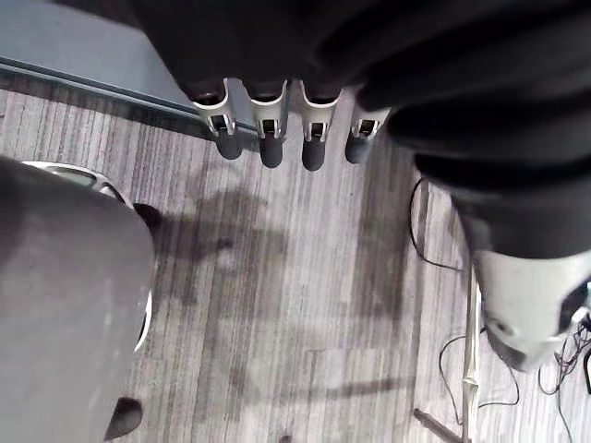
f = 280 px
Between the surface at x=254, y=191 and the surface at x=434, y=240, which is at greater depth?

the surface at x=434, y=240

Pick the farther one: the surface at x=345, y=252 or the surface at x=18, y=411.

the surface at x=345, y=252

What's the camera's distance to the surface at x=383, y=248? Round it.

0.79 m

